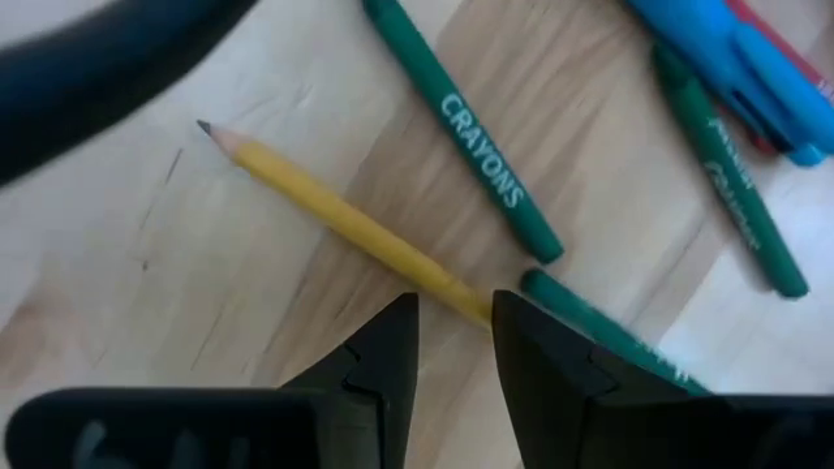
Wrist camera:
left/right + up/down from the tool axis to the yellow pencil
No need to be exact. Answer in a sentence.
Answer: To aim the arm at the yellow pencil, jog it 2 inches to the left and 2 inches up.
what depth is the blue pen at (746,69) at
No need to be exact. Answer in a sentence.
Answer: The picture puts the blue pen at (746,69) at a depth of 4 inches.
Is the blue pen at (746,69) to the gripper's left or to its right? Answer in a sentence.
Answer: With the gripper as reference, the blue pen at (746,69) sits to the right.
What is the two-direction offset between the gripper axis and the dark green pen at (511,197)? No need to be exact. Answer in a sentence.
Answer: For a straight-on approach to the dark green pen at (511,197), shift the end effector 1 inch to the right and 1 inch up.
